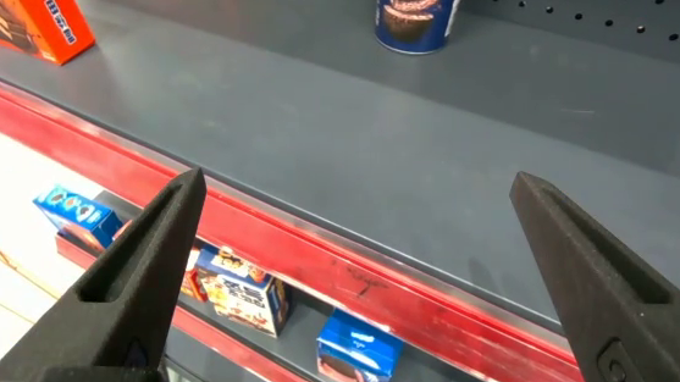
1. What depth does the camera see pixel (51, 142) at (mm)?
320
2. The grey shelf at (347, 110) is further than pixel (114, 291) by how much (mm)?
251
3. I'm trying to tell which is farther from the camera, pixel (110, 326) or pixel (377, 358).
pixel (377, 358)
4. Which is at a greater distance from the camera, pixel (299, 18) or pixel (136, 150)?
pixel (299, 18)
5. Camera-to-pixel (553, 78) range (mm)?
376
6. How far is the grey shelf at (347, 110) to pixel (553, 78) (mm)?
201
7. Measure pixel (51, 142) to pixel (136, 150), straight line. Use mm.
87
